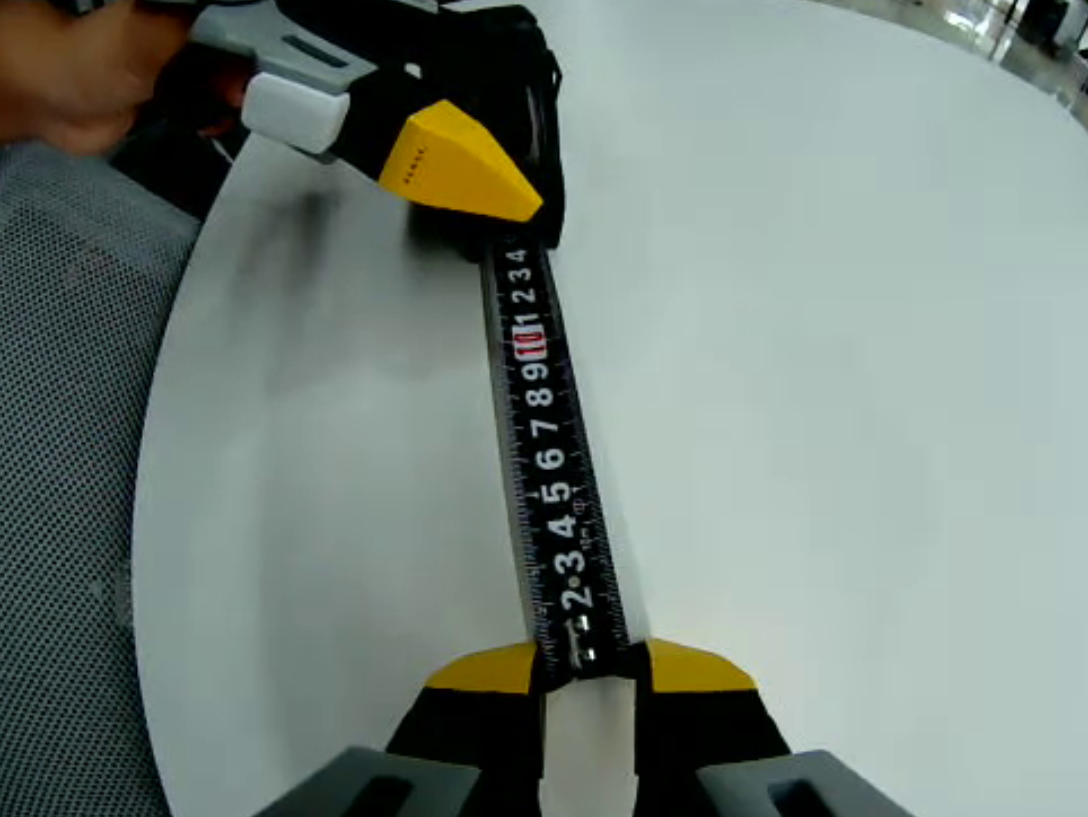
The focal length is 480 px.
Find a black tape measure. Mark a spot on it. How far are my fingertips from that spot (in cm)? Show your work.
Where the fingertips would meet: at (606, 624), depth ≈ 12.5 cm
Black tape measure: at (565, 554), depth ≈ 11.2 cm
Ahead = object depth - fingertip depth = 11.2 - 12.5 = -1.3 cm
Right of the fingertips ≈ -1.0 cm
Down from the fingertips ≈ -2.6 cm
Total distance = √(ahead² + right² + down²) = √((-1.3)² + (-1.0)² + (-2.6)²) = 3.1 cm
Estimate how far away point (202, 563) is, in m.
0.129
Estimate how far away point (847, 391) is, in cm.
14.9
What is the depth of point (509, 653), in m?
0.093
